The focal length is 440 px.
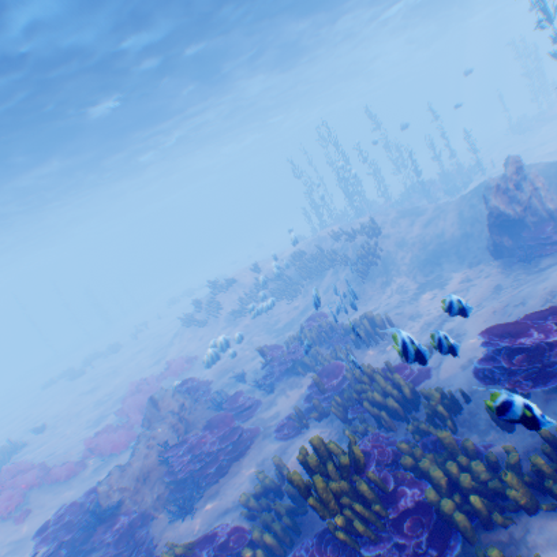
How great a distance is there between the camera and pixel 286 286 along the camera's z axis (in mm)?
22446

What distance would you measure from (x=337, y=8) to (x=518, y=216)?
1953 centimetres

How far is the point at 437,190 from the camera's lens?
29921 mm

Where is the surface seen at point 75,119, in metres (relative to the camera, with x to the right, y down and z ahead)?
(-9.69, -7.72, 23.48)

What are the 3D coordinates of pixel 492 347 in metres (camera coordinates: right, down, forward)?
(3.11, 1.01, 5.91)

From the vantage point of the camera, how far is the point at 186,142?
41825 mm

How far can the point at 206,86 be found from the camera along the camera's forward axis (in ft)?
93.1

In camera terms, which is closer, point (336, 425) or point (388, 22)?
point (336, 425)

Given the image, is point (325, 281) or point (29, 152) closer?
point (325, 281)

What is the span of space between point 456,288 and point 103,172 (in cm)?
3204

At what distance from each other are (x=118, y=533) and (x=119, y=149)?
2847 centimetres

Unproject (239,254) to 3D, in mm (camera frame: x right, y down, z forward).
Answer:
(-4991, -3181, 63128)

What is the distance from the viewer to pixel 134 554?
30.1 ft

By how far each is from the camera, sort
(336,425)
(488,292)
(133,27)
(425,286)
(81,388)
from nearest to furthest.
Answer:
1. (336,425)
2. (488,292)
3. (425,286)
4. (133,27)
5. (81,388)

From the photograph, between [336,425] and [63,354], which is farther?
[63,354]

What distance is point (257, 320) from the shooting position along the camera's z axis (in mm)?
22204

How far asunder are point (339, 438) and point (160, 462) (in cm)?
497

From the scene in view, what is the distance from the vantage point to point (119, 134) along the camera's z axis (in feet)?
96.6

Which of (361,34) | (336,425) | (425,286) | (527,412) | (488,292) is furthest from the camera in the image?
(361,34)

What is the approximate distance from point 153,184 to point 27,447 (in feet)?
130

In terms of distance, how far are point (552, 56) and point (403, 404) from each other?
47.0 feet

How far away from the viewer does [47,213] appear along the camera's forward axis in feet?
140

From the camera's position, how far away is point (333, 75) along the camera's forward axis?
4504 centimetres
